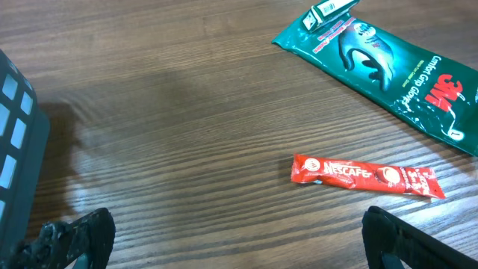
Does the red sachet at 346,174 appear on the left or right relative to the tool tip?
Right.
Where is the green packet at 422,85 left-right relative to the gripper fingers, and how far?
Right 228 millimeters.
If the hand keeps moving straight where it points, how far until the fingertips are level with the red sachet at 346,174?
Roughly 133 millimeters.
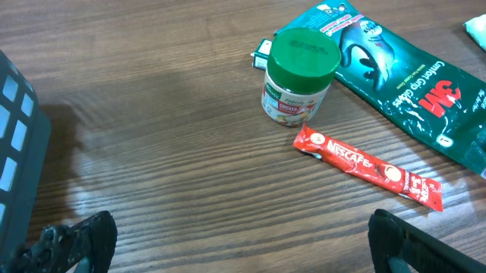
Does the small red-and-white packet at 353,161 appear on the left or right relative to the tool tip?
Right.
Where is the lid at 304,58 left-right relative to the gripper fingers, and how far?
Right 55 millimeters.
If the hand keeps moving straight where it points, how far until the fingertips are level with the lid at 304,58?
Roughly 162 millimeters.
